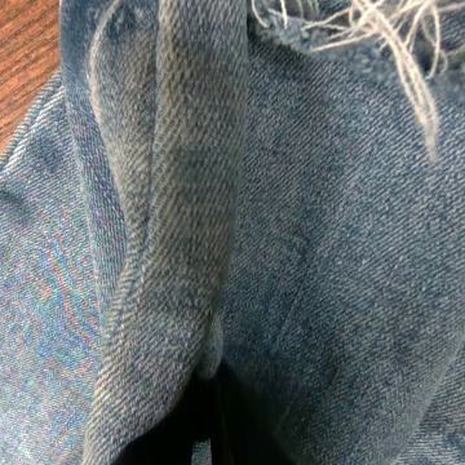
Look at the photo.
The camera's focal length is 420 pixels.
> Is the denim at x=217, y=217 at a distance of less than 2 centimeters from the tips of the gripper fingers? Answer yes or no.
no
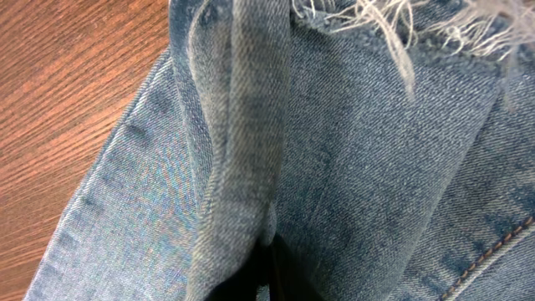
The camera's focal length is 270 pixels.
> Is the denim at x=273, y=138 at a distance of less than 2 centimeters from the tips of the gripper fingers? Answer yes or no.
no
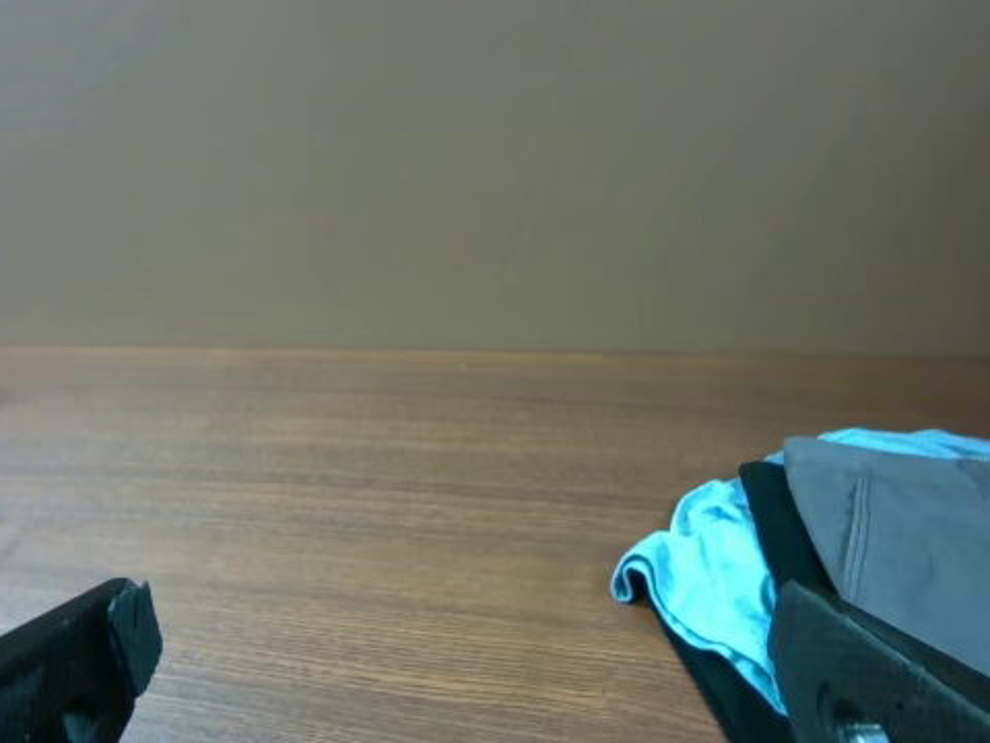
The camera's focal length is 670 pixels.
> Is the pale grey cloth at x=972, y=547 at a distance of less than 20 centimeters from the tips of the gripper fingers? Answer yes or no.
no
